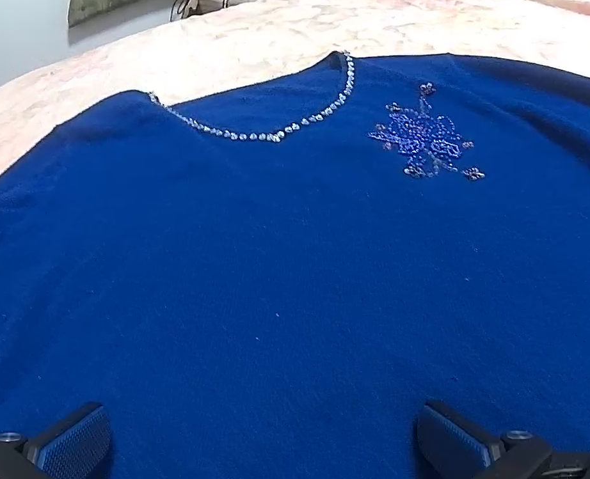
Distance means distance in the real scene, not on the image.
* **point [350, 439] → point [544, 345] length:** 82 mm
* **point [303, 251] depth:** 221 mm
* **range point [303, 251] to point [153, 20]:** 1445 mm
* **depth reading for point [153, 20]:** 1388 mm
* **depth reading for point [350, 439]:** 146 mm
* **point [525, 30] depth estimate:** 444 mm
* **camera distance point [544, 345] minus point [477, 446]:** 63 mm
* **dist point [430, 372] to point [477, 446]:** 64 mm
